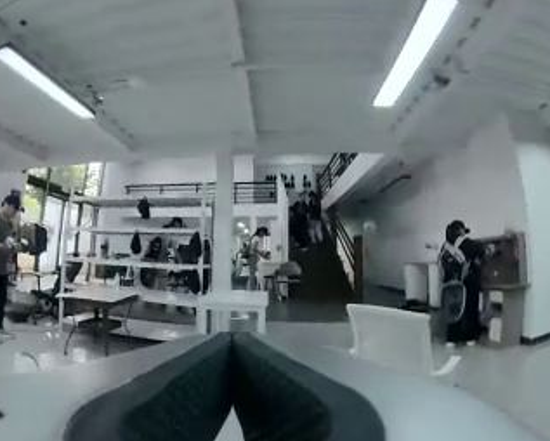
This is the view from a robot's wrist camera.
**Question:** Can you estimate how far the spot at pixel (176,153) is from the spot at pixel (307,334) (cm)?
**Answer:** Around 317.1 centimeters.

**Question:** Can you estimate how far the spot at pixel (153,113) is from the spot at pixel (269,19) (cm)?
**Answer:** Around 196.1 centimeters.

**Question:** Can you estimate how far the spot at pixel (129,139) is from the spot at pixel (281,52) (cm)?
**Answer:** Around 263.9 centimeters.

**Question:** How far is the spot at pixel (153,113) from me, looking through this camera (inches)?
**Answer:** The depth is 116.2 inches.

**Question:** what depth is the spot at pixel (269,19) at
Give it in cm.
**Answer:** Somewhere near 174.6 centimeters.

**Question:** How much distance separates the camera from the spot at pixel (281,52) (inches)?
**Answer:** 83.5 inches from the camera.

